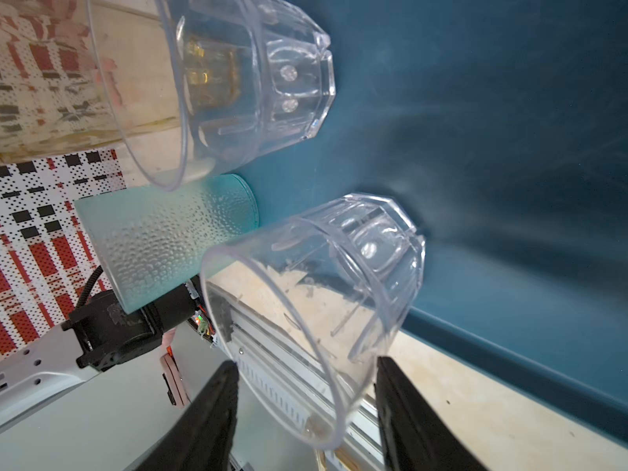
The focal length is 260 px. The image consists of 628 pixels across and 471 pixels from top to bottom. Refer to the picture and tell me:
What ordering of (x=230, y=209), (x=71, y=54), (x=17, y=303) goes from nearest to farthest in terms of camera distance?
1. (x=71, y=54)
2. (x=230, y=209)
3. (x=17, y=303)

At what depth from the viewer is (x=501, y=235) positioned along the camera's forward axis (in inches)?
4.71

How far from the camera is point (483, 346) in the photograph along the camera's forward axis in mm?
139

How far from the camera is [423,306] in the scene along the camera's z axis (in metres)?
0.158

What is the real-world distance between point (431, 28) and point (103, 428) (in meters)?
1.117

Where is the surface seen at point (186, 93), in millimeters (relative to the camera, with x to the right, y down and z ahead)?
(-43, -45, 87)

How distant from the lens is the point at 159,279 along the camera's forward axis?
0.186 metres

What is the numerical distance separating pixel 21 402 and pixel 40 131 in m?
0.314

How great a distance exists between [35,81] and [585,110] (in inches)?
8.85

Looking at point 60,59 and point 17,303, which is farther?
point 17,303

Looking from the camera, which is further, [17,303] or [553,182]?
[17,303]

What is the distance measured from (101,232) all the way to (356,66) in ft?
0.579

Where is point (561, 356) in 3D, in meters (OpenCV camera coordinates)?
(0.108, 0.050, 0.121)

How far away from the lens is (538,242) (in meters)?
0.112

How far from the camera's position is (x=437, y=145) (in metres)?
0.123

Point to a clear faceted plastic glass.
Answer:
(311, 306)

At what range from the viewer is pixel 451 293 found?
144 mm

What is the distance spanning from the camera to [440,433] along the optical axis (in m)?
0.064
